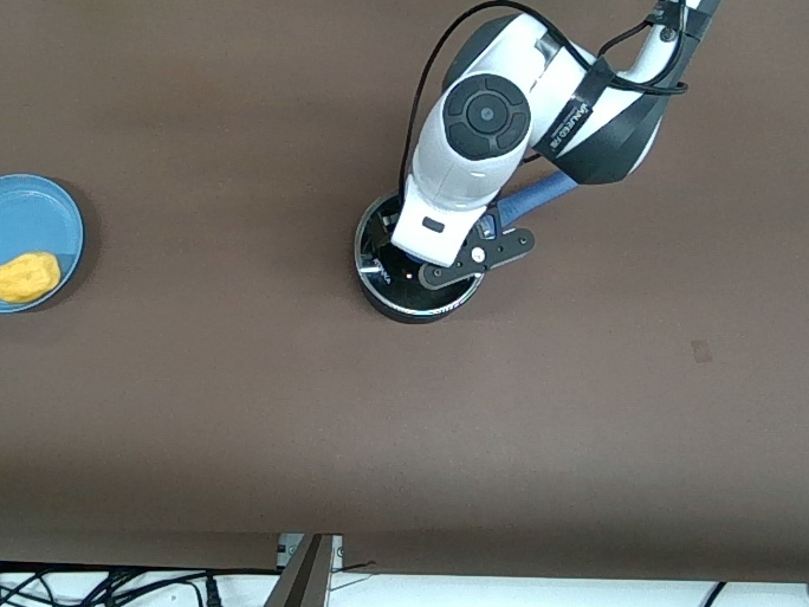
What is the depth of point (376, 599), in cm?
95.3
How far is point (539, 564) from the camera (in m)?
0.956
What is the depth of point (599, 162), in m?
0.649
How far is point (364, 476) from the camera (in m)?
0.992
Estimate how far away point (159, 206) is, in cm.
111.0
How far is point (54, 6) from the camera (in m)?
1.212
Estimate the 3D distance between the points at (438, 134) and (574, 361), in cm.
55.4
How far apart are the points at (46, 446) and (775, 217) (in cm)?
105.2
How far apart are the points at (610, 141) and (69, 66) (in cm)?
85.0
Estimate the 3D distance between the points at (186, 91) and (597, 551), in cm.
84.4
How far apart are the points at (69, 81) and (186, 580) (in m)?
0.720
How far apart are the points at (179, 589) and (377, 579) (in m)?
0.245
